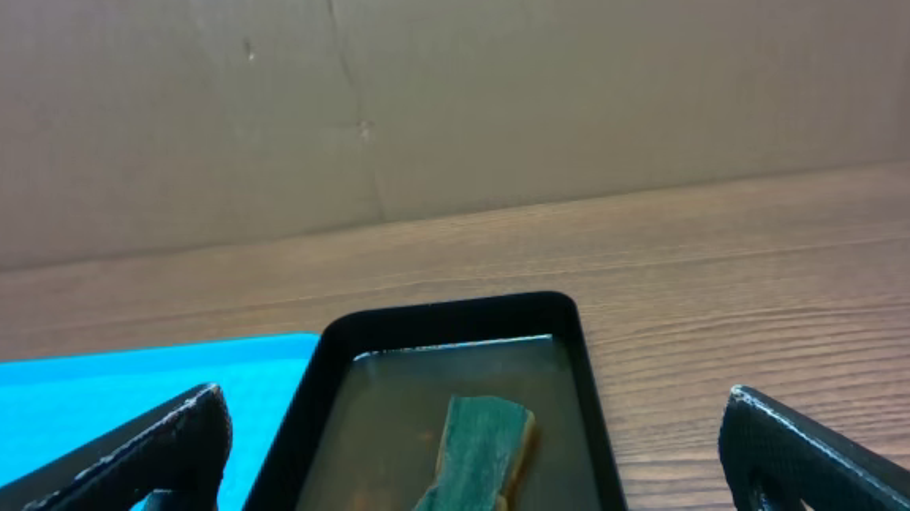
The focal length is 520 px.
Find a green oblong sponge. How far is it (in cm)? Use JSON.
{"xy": [477, 440], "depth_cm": 28.4}
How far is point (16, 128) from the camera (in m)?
0.61
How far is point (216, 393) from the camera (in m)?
0.09
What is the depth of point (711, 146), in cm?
60.0
